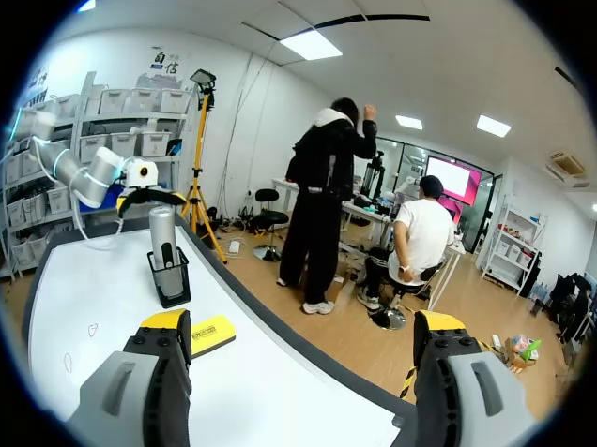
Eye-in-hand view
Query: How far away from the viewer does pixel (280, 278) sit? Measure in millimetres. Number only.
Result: 1715
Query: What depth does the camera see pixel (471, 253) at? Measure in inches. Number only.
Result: 146.9
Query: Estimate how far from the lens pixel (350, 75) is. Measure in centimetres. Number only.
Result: 257.4
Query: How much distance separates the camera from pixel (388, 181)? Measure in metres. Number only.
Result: 4.919
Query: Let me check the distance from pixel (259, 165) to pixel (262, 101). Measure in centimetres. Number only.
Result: 106.2
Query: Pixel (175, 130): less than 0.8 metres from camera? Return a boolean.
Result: False
